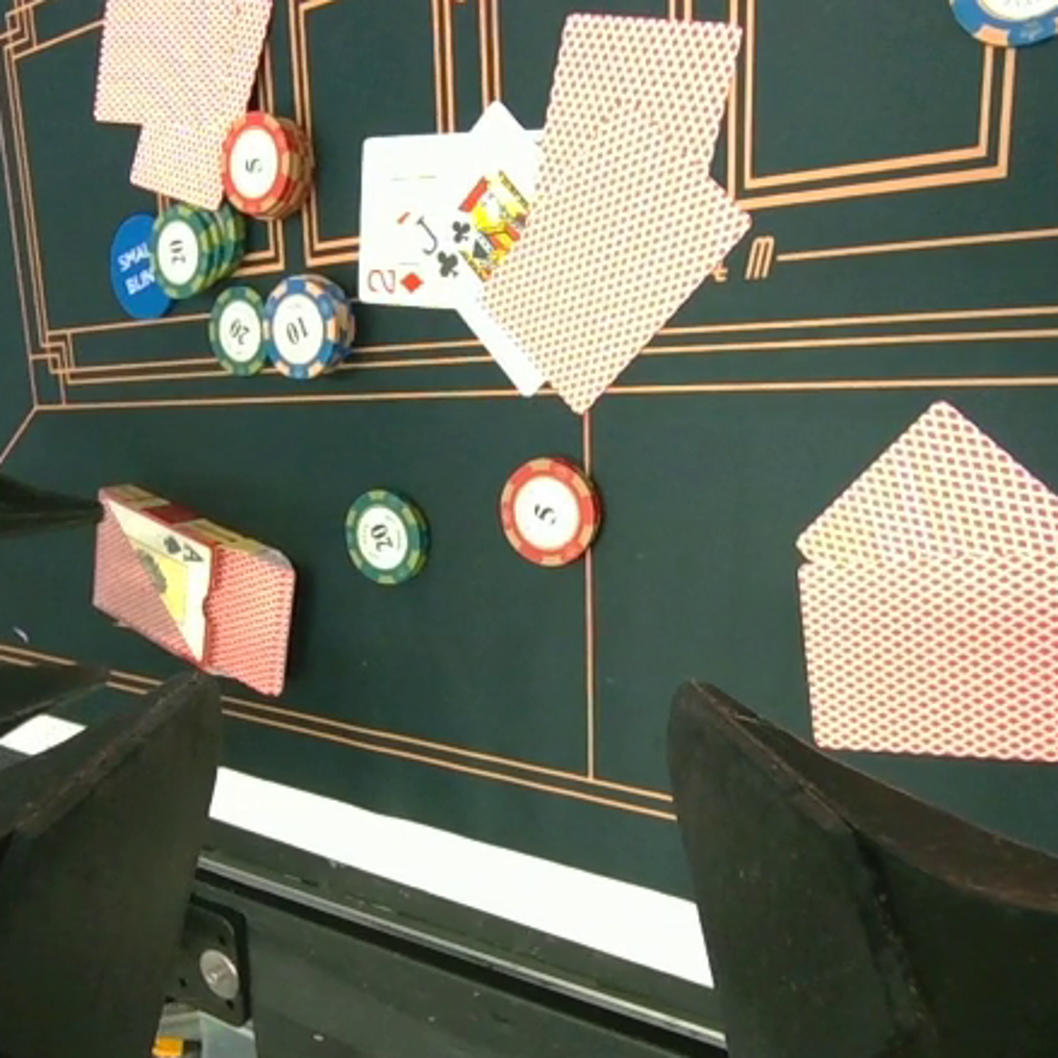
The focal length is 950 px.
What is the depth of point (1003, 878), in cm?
7.1
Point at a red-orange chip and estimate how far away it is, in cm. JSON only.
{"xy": [550, 507], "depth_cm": 35.2}
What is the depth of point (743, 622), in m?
0.326
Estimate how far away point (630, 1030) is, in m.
0.391
